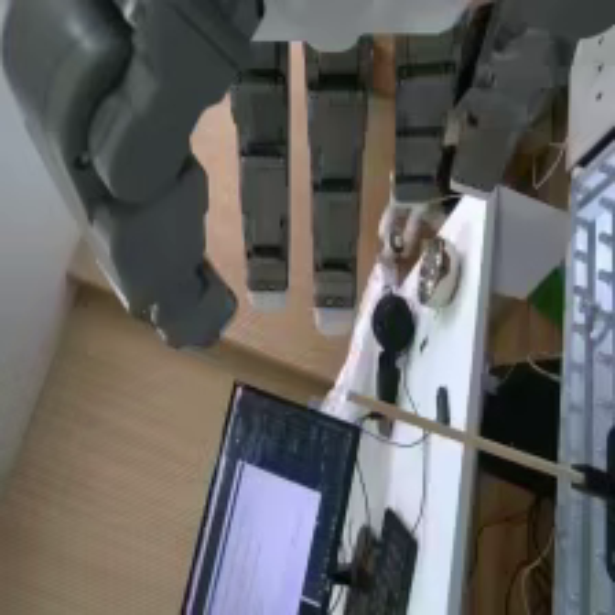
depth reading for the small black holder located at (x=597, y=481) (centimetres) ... 20
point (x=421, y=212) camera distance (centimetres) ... 268
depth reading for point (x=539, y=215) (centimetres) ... 72
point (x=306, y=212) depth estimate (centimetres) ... 281
